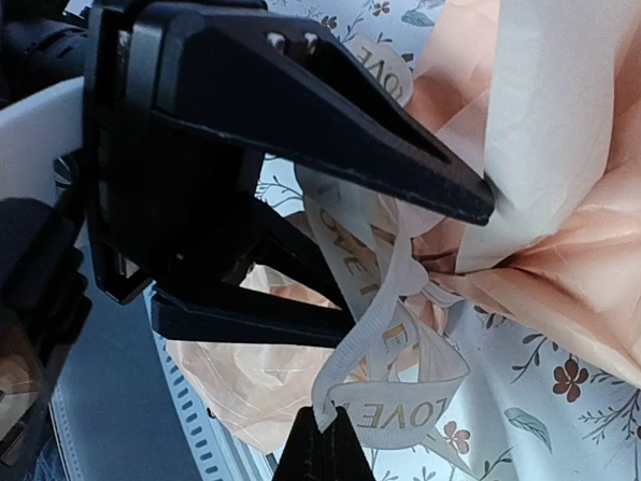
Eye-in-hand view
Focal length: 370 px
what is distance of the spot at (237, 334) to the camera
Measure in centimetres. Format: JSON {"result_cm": 10.7}
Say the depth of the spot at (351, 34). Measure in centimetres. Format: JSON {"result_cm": 23.3}
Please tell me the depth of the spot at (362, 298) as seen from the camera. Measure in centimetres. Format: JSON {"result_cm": 10.6}
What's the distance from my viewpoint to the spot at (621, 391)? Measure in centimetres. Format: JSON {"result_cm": 11.5}
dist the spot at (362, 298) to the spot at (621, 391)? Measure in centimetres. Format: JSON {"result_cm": 13.1}
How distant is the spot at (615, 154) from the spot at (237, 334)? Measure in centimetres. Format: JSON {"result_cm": 14.0}
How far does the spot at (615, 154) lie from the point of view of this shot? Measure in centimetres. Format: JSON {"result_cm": 9.6}
